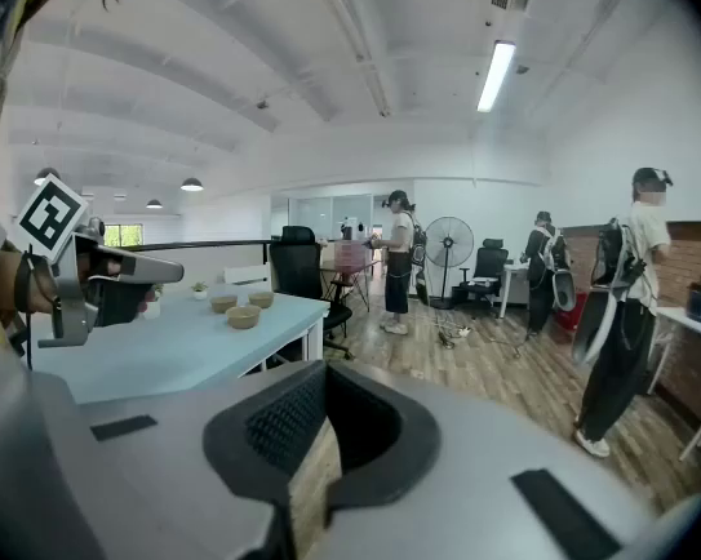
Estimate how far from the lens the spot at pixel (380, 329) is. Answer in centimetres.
227.5
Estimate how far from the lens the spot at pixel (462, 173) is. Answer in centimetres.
271.1
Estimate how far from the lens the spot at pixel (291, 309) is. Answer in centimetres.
77.0
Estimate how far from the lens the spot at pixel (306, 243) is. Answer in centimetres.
177.7
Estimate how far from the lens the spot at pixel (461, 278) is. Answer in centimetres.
294.7
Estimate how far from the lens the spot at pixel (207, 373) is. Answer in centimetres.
33.6
